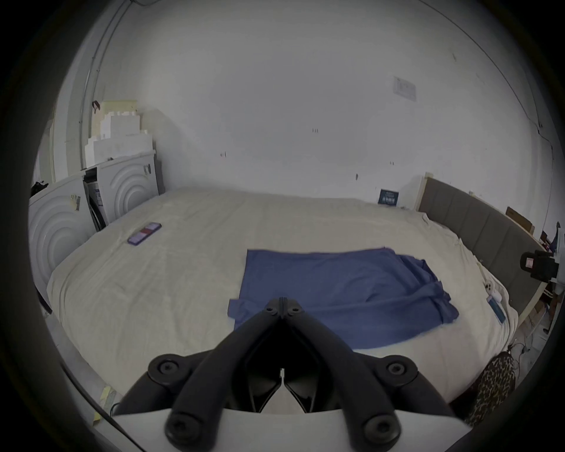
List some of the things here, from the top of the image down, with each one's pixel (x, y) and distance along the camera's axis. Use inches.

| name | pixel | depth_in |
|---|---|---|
| dark small box | [389, 197] | 45.4 |
| purple smartphone | [138, 237] | 20.5 |
| blue cloth | [372, 298] | 14.9 |

